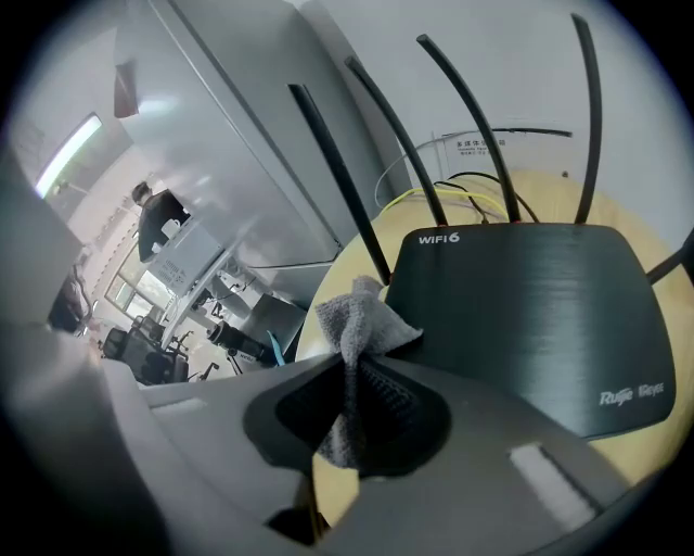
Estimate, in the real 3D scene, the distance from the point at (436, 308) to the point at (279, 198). 27.3 centimetres
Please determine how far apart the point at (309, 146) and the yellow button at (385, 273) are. I can't find the yellow button in this picture.
